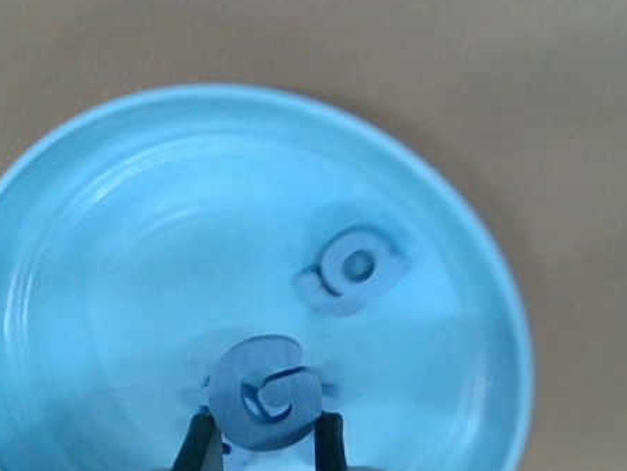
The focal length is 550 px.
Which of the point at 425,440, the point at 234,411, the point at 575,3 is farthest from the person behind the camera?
the point at 425,440

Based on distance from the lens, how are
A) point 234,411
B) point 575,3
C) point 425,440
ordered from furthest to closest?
point 425,440, point 575,3, point 234,411

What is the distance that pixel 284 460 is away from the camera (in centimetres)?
21.7

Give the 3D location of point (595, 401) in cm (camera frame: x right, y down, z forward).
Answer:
(10.7, 6.3, 20.6)

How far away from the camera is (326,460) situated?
0.130 m

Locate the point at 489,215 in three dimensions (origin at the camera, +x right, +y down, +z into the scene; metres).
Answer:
(0.062, -0.007, 0.193)

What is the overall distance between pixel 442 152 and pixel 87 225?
0.130 metres

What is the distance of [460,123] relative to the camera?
186 millimetres

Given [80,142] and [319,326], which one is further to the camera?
[319,326]

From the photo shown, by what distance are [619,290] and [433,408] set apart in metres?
0.079

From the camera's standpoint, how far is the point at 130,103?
0.169m

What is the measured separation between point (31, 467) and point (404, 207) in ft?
0.562

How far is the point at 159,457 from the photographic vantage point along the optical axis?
0.223 meters

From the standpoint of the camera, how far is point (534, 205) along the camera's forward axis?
190 mm

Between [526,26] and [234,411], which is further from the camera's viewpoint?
[526,26]

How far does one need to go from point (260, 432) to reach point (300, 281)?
0.062 m

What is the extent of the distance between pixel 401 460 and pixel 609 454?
82mm

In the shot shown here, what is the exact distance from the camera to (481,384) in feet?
0.635

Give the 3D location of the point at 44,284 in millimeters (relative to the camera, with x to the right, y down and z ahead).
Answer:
(-101, 19, 201)

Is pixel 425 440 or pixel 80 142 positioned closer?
pixel 80 142

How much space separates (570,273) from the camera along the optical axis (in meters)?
0.195

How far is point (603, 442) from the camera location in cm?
21.0

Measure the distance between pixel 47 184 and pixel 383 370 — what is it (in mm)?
137
